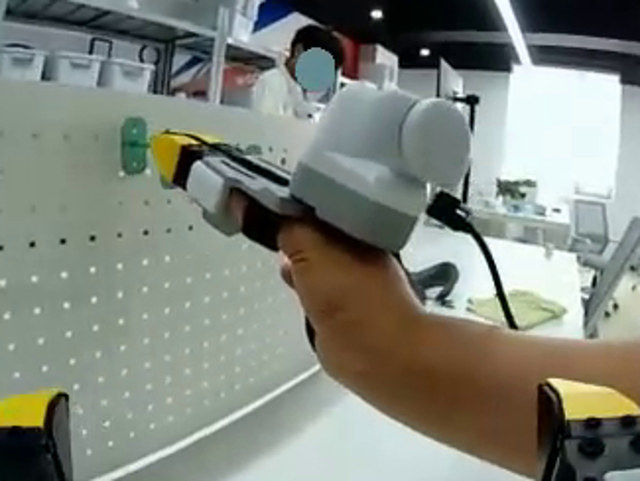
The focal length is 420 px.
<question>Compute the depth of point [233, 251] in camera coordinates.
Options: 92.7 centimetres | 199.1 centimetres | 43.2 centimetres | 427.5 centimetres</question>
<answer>43.2 centimetres</answer>
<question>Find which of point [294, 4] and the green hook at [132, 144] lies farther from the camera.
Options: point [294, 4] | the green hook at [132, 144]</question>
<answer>point [294, 4]</answer>
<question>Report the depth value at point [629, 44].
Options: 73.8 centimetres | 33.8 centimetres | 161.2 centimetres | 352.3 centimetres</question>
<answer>352.3 centimetres</answer>
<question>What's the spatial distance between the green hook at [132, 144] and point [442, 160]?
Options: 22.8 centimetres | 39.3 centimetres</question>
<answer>22.8 centimetres</answer>
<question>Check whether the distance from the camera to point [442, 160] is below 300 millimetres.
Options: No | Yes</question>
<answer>Yes</answer>
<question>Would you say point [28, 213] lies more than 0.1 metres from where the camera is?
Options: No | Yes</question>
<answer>Yes</answer>
